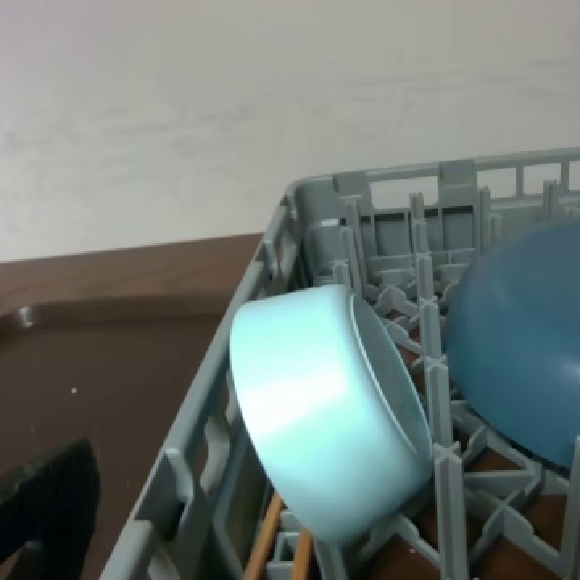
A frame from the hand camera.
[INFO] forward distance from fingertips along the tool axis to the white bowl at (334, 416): 8 cm
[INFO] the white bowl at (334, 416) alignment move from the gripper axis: left by 1 cm; down by 5 cm
